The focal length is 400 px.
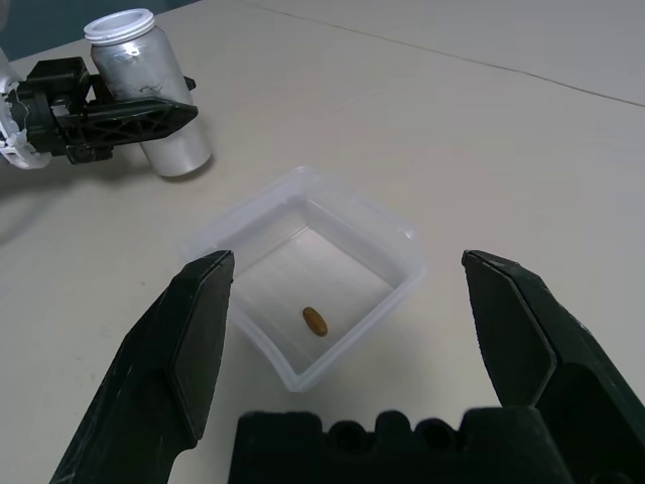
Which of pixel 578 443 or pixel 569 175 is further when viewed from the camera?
pixel 569 175

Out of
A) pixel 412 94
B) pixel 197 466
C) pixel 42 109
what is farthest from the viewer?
pixel 412 94

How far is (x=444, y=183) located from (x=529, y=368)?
0.805 ft

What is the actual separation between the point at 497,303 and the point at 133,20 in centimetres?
29.0

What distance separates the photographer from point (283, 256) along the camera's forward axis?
10.66 inches

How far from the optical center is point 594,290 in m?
0.228

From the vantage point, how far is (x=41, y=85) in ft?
0.903

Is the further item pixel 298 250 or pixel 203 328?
pixel 298 250

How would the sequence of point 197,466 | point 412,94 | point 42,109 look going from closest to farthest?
point 197,466
point 42,109
point 412,94

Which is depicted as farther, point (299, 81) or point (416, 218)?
point (299, 81)

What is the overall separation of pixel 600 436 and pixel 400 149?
0.999 feet

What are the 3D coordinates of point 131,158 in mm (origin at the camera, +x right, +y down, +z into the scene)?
(-174, -77, 380)

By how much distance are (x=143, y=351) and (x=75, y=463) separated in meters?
0.023

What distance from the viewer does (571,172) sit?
303 mm

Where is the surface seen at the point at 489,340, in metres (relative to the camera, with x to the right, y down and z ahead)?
(0.046, 0.027, 0.103)

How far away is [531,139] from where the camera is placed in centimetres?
34.0

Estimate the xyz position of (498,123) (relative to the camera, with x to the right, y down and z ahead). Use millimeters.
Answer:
(171, -106, 361)

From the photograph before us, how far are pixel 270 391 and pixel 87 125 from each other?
0.736 feet

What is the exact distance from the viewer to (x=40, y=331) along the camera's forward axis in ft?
0.801

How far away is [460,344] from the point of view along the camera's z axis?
21.4 cm

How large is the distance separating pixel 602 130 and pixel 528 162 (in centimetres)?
8.5

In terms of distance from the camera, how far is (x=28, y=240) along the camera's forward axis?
0.311 meters

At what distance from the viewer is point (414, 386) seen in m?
0.199
